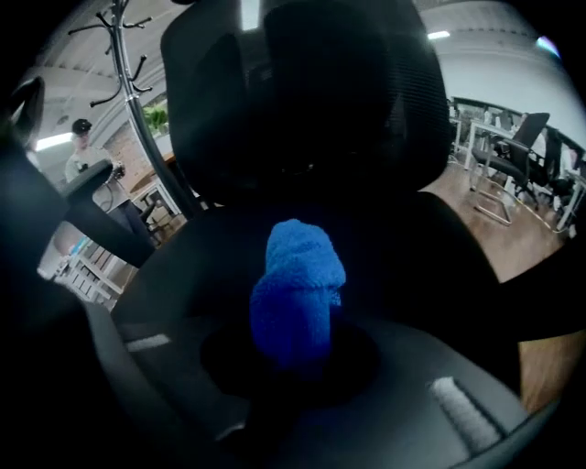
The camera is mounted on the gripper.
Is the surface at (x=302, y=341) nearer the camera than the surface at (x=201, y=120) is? Yes
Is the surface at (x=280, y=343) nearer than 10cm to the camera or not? Yes
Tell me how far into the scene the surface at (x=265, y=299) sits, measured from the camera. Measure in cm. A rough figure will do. Approximately 7cm
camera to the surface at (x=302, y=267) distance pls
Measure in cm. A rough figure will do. Approximately 7cm
